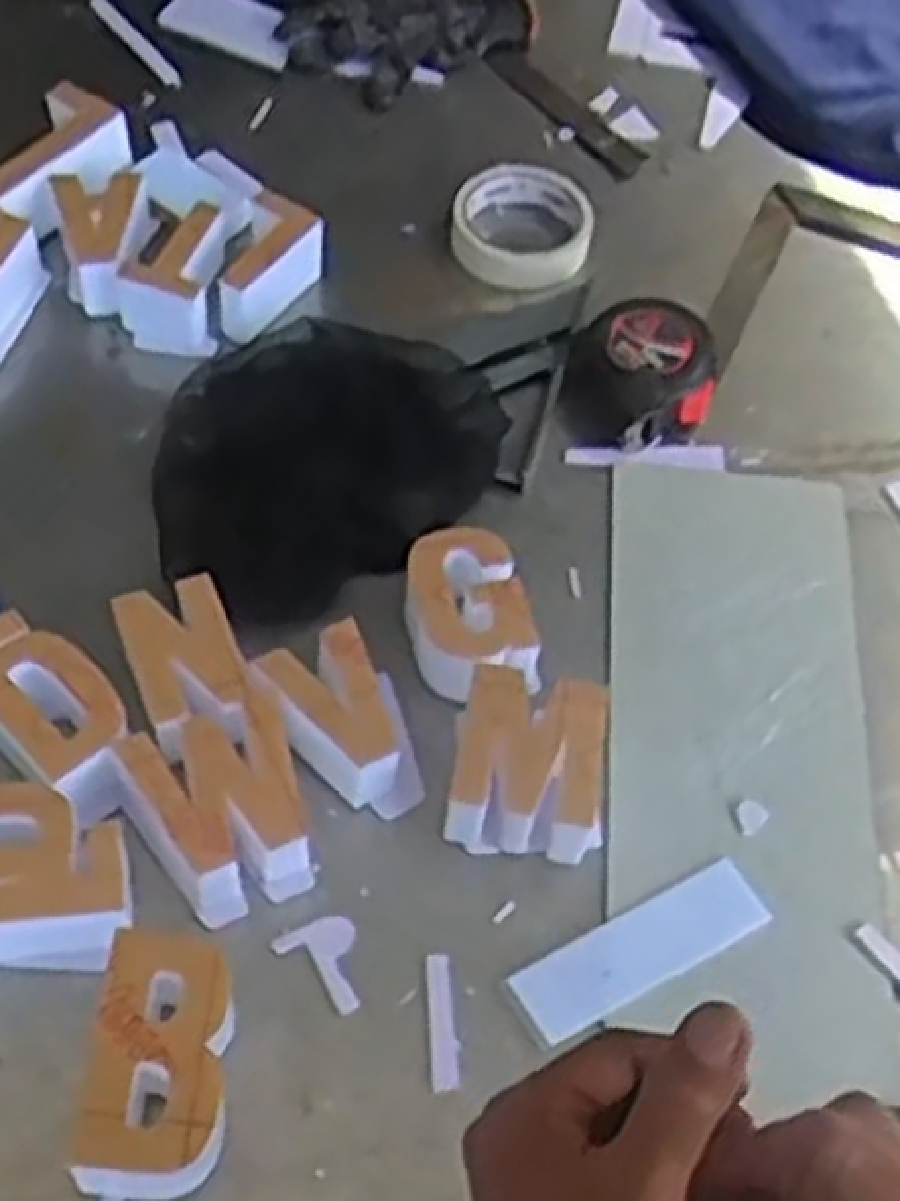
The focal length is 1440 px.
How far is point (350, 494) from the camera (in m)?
0.83
